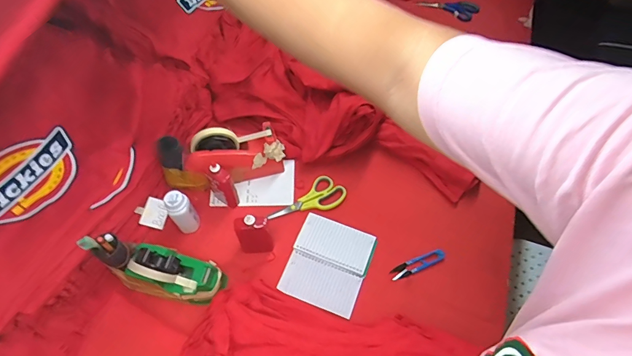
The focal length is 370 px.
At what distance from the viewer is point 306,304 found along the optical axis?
2.061 feet

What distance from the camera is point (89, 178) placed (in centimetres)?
65.7

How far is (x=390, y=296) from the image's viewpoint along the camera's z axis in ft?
2.099

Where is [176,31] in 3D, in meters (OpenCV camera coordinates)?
(-0.301, -0.316, 0.801)

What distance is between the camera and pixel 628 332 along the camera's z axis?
7.95 inches

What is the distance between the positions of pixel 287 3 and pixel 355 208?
0.466 meters

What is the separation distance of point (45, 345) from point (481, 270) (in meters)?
0.721

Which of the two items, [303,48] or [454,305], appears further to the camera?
[454,305]

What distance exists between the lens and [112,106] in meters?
0.683

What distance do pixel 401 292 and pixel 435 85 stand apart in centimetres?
44.6

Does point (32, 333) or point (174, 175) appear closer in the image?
point (32, 333)

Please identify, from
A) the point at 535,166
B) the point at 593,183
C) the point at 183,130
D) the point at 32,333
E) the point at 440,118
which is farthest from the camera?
the point at 183,130

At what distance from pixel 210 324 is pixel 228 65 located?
1.802ft

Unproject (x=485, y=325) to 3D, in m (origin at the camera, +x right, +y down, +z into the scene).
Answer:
(0.280, 0.243, 0.617)

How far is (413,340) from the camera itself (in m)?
0.559

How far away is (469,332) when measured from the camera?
61.4 centimetres

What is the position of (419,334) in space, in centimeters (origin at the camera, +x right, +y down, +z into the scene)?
(15.7, 23.7, 56.5)

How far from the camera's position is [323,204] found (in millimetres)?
734

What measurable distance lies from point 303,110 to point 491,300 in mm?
512

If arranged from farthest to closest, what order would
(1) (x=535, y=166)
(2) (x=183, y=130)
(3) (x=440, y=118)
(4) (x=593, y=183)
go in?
1. (2) (x=183, y=130)
2. (3) (x=440, y=118)
3. (1) (x=535, y=166)
4. (4) (x=593, y=183)

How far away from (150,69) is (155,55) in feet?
0.384

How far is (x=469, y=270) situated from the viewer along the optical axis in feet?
2.218

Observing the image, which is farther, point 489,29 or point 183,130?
point 489,29
